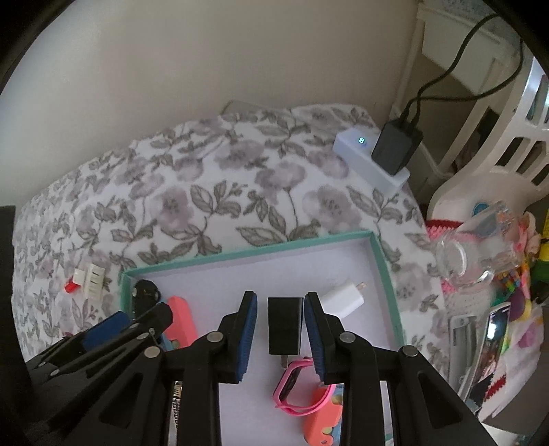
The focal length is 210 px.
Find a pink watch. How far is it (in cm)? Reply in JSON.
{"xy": [288, 386], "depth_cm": 16.4}
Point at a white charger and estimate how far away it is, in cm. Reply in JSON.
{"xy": [343, 298], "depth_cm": 17.0}
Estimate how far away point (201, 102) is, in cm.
33.9
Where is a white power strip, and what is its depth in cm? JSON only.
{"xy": [371, 161], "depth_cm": 24.8}
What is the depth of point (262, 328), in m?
0.202
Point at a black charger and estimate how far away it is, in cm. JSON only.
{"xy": [285, 326], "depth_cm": 16.5}
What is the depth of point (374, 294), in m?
0.209
